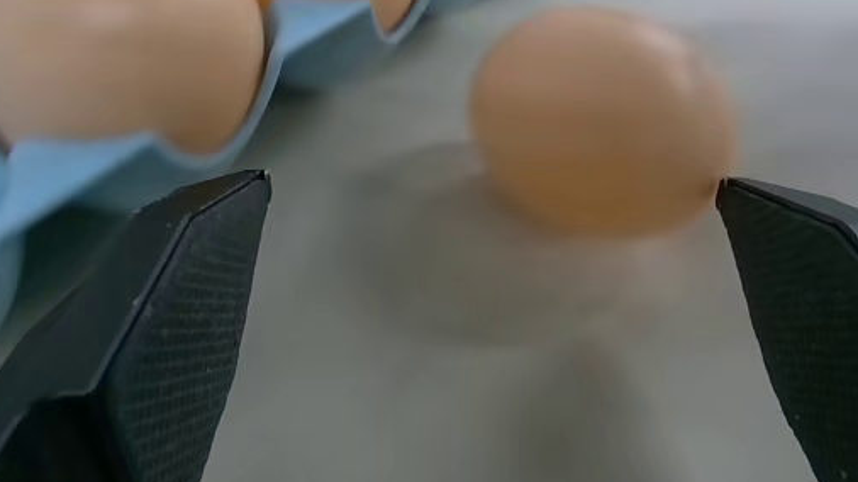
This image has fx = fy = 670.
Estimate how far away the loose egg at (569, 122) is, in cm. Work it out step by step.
Physical span ≈ 4.5 cm
Edges: (472, 122), (735, 122)
Span in the image = 735 − 472 = 263 px
Depth = focal length × physical span / span in the image = 670 × 4.5 / 263 = 11.5 cm
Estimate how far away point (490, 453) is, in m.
0.10
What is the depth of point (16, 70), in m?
0.10
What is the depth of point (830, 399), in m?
0.07
